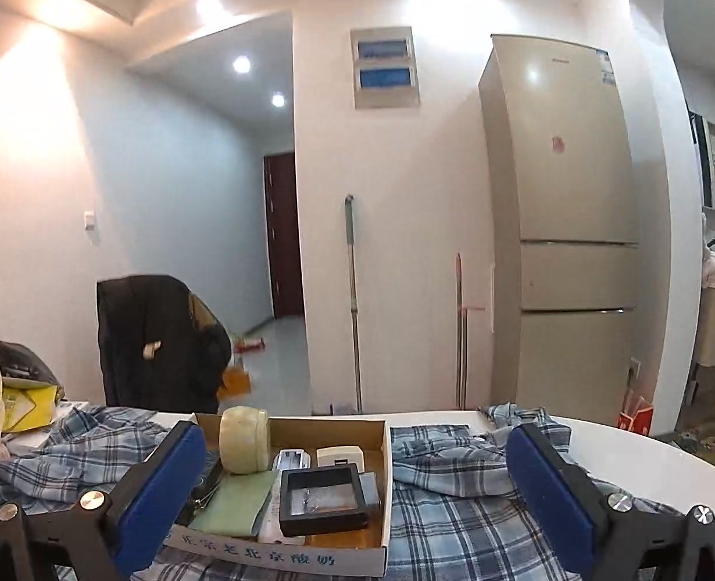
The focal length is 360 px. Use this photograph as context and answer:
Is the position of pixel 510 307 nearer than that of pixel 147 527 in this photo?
No

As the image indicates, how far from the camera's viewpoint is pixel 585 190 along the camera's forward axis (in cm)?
106.7

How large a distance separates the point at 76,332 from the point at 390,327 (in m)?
1.760

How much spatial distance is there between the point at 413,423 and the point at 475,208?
137.8 centimetres

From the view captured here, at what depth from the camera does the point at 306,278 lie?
177.6 cm

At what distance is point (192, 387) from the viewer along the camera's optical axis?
1.417 meters

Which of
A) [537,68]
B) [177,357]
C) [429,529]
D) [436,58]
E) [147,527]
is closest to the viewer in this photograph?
[147,527]

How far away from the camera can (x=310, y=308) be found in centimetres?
178.9

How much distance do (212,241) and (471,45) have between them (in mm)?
2738

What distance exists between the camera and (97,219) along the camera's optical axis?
174.6 cm

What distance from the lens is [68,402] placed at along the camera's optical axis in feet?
1.495

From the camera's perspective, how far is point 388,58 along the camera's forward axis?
1563 millimetres

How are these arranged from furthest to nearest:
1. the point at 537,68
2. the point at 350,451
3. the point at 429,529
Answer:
the point at 537,68
the point at 350,451
the point at 429,529

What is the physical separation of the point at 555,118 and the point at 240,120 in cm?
362.9

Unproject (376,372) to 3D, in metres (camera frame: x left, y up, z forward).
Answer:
(-0.096, -0.412, 1.778)

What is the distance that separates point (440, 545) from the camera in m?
0.230

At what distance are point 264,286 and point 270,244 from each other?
553 mm

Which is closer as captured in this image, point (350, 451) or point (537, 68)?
point (350, 451)

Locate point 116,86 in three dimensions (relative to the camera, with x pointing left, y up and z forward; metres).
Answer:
(1.623, 1.448, 1.733)

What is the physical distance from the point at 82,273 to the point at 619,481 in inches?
91.95

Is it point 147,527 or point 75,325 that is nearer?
point 147,527

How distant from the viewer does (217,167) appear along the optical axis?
3258 millimetres

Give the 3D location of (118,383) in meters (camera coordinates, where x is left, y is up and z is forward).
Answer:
(1.096, -0.401, 1.328)
